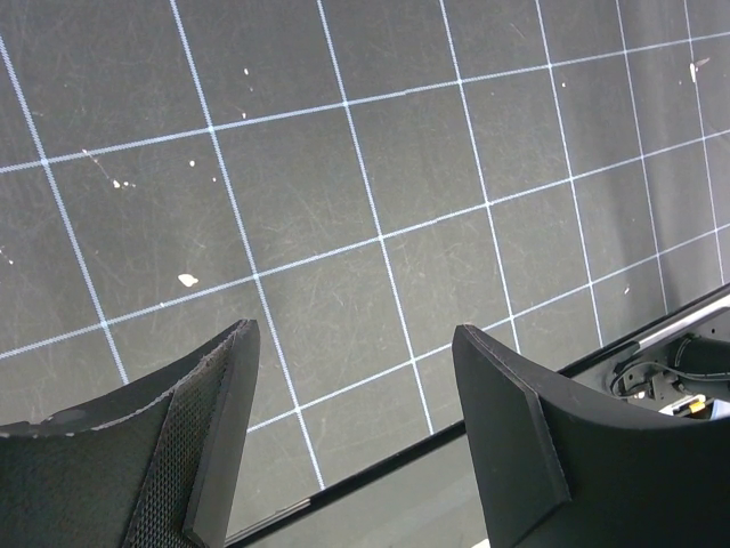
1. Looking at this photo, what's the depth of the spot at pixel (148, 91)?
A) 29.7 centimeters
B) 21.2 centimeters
A) 29.7 centimeters
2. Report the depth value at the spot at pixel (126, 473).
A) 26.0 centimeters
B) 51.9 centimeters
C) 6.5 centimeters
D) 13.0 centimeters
C) 6.5 centimeters
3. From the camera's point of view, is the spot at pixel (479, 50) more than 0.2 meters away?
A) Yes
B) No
A) Yes
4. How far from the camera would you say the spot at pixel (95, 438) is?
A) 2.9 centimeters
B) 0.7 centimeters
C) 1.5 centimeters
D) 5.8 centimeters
D) 5.8 centimeters
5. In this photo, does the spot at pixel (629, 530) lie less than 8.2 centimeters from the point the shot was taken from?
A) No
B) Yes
B) Yes
